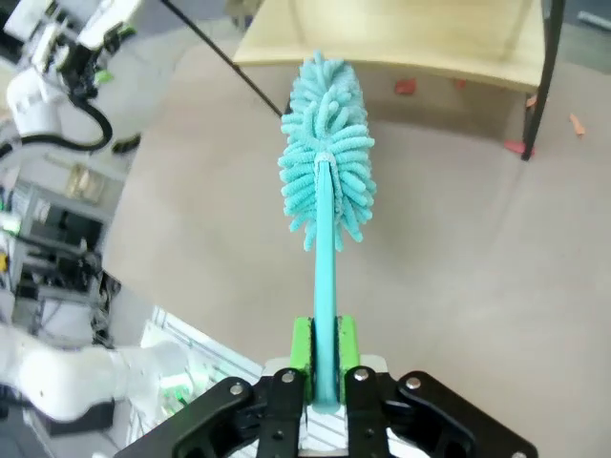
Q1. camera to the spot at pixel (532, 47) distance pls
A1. 265 millimeters

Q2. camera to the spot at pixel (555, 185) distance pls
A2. 373 millimeters

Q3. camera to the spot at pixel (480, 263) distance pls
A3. 402 millimeters

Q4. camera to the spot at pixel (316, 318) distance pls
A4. 143 millimeters

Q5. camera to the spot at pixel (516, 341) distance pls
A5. 360 millimeters

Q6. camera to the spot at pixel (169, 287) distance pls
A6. 617 millimeters

